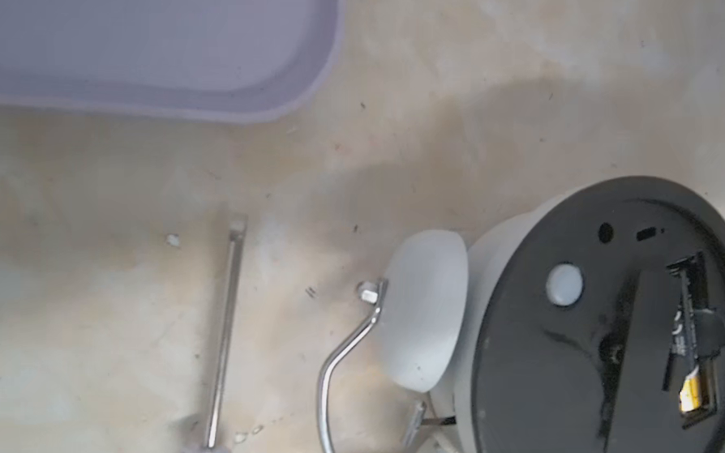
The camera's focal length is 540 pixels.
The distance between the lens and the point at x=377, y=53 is nineteen centimetres.
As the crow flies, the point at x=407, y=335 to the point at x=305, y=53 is nine centimetres.
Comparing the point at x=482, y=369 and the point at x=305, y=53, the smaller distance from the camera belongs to the point at x=482, y=369.
